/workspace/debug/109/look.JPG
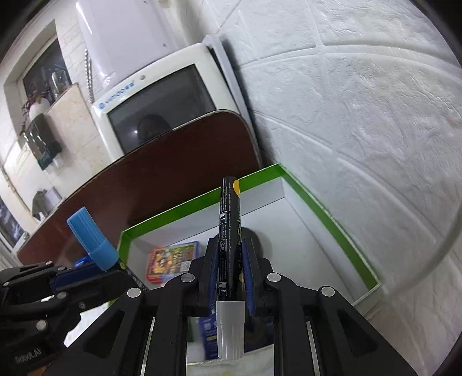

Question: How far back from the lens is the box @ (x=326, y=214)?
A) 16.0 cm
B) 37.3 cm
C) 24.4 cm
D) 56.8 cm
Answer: A

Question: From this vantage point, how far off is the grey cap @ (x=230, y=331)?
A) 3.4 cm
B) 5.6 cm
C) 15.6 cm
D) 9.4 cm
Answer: D

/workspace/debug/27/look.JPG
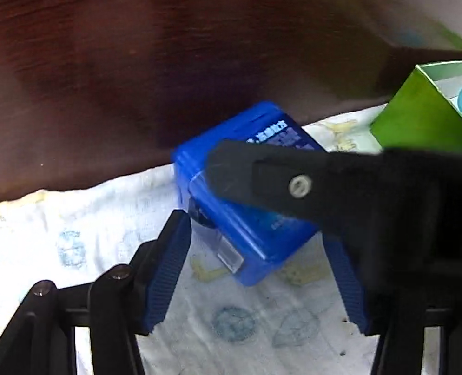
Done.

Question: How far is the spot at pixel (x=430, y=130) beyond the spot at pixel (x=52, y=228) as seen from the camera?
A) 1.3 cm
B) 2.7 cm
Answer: B

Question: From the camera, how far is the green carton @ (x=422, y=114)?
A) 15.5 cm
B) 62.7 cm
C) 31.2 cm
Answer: A

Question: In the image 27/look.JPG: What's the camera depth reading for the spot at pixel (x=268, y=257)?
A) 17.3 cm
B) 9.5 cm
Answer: B

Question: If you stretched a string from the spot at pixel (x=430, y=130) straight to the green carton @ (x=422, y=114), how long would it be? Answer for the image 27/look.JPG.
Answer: 1.2 cm

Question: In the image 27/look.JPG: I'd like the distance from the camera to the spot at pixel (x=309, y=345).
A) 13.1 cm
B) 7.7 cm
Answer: A

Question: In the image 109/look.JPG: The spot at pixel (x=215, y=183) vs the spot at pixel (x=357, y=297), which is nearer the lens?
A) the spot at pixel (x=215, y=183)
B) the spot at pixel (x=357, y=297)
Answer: B

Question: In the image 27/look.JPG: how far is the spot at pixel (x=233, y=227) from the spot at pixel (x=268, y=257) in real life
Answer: 1.6 cm

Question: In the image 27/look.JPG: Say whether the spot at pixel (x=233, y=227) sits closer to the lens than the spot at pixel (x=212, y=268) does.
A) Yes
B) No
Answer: A

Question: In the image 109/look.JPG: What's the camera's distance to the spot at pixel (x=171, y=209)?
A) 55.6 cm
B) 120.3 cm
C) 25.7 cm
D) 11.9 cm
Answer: C

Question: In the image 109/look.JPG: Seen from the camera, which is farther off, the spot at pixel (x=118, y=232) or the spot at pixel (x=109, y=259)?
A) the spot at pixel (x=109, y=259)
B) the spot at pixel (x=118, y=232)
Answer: B

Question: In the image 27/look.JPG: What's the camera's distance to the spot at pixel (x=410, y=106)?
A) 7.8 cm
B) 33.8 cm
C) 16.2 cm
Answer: C

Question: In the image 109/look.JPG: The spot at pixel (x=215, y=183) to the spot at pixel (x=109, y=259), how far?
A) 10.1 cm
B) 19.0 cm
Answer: B

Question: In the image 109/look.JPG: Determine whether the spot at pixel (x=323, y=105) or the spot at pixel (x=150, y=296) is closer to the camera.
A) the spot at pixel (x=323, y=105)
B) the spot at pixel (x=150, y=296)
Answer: B

